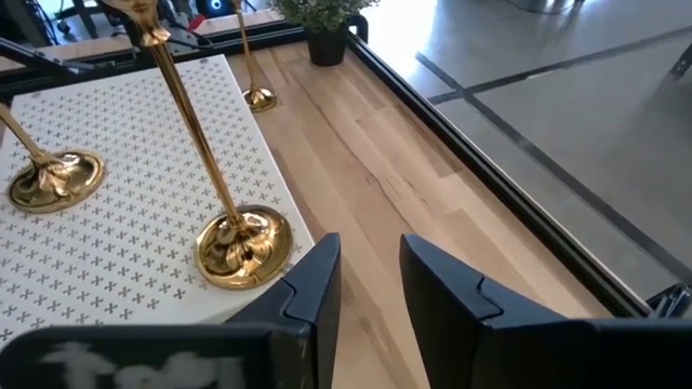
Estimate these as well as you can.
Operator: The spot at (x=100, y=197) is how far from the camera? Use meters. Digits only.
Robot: 0.272
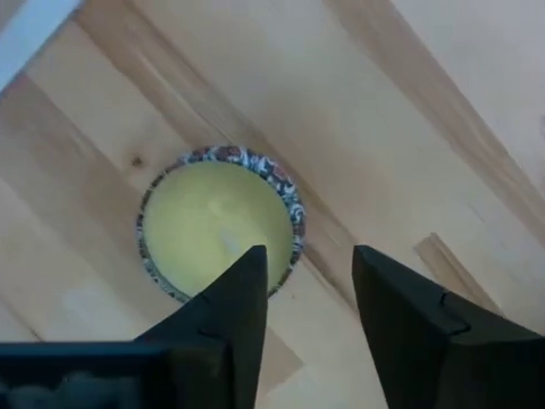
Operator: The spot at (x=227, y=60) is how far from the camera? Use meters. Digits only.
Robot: 0.155
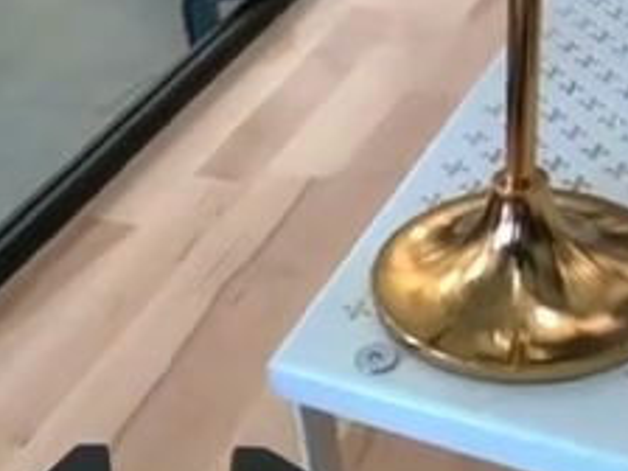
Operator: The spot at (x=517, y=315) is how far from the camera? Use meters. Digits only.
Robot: 0.215
